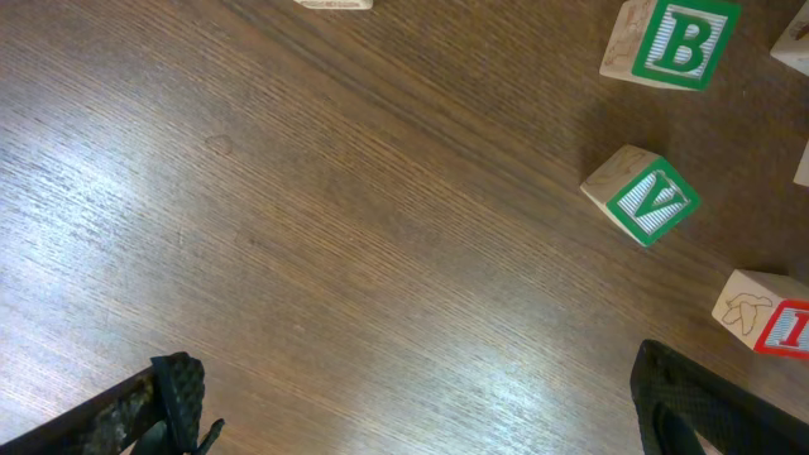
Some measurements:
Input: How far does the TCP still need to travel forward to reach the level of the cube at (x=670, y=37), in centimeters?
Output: 9.6 centimeters
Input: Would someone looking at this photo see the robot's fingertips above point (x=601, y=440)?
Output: yes
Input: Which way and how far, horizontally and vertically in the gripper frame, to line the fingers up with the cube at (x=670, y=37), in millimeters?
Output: 99 millimeters to the right, 70 millimeters up
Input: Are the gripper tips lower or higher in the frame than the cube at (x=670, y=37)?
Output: lower
